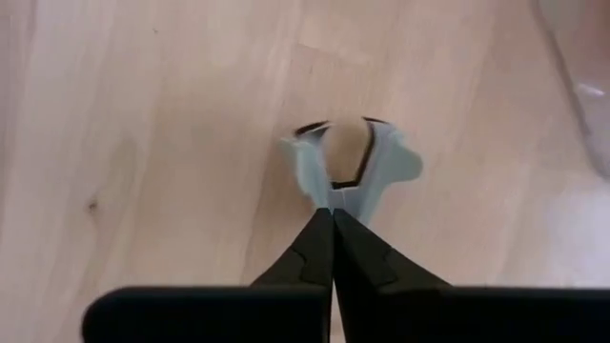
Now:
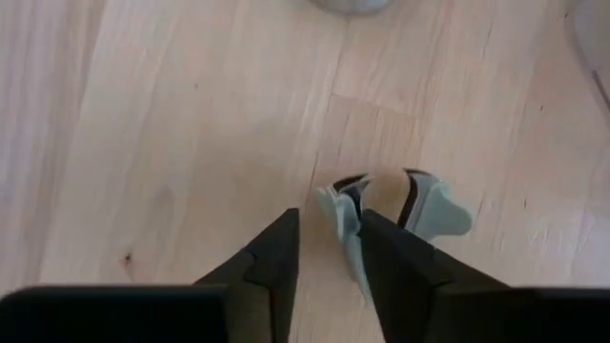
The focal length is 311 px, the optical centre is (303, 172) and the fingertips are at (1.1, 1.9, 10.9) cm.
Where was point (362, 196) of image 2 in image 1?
[322, 141]
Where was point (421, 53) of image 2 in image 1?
[387, 5]
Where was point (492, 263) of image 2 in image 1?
[442, 207]
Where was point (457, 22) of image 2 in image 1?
out of view
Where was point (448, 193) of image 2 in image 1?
[404, 141]
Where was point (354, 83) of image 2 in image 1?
[319, 32]
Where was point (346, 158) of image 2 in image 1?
[309, 107]
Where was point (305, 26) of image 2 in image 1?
out of view
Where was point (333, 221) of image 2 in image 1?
[294, 170]
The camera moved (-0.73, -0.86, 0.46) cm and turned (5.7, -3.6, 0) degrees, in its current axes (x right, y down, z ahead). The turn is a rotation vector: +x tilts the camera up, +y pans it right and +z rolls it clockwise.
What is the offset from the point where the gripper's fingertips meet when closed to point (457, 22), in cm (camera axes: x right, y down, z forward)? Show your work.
Same point in image 1: out of view, so can't triangulate
Estimated depth: about 14.8 cm
Right of the camera = (x - centre x) * depth / focal length = (457 - 303) * 14.8 / 311 = 7.3 cm
Down from the camera = (y - centre y) * depth / focal length = (22 - 172) * 14.8 / 311 = -7.1 cm
From the fingertips = (right, down, depth) - fingertips = (7.3, -7.1, 14.8) - (1.1, 1.9, 10.9) = (6.2, -9.0, 3.9) cm
If I closed now, would that point be between the fingertips? no
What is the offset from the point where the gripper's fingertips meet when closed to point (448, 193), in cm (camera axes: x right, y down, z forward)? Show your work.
Same point in image 1: (404, 141)
Lens distortion: small
Corrected for the turn = (404, 141) rotated by (-5.7, 3.6, 0) degrees = (426, 172)
Disparity in x = 426 - 448 = -22 px
Pixels from centre = 426 - 303 = 123 px
Depth = (focal length * move right - pixels from centre * move ahead) / disparity = (311 * (-0.73) - 123 * 0.46) / (-22) = (-227.03 - 56.58) / (-22) = -283.61 / (-22) = 12.9 cm
Right of the camera = (x - centre x) * depth / focal length = (448 - 303) * 12.9 / 311 = 6.0 cm
Down from the camera = (y - centre y) * depth / focal length = (193 - 172) * 12.9 / 311 = 0.9 cm
From the fingertips = (right, down, depth) - fingertips = (6.0, 0.9, 12.9) - (1.1, 1.9, 10.9) = (4.9, -1.0, 2.0) cm
If I closed now, would that point be between the fingertips? no
